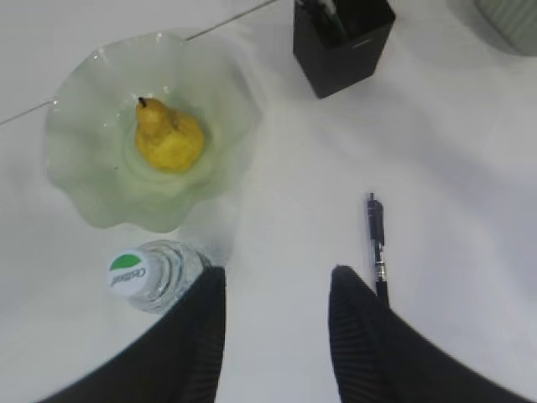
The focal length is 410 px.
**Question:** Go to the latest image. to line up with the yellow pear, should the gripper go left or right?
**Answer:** left

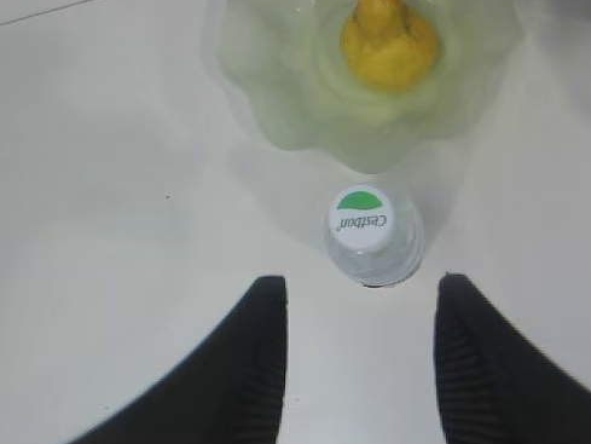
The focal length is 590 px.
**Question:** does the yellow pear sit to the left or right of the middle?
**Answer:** right

